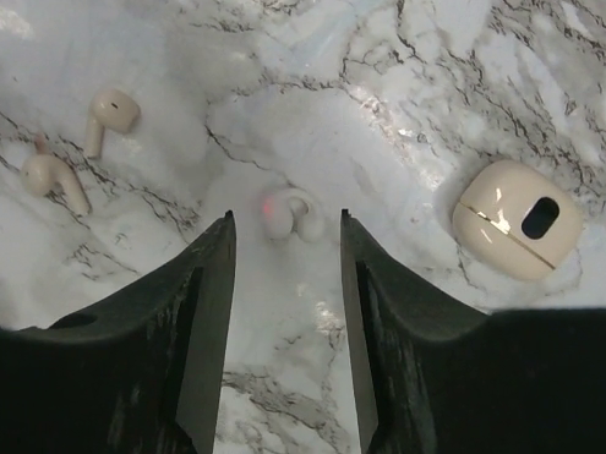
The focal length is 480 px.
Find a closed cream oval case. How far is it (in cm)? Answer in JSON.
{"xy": [518, 220], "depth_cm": 19.9}
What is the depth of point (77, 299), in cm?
21.3
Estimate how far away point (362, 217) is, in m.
0.218
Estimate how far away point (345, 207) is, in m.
0.216
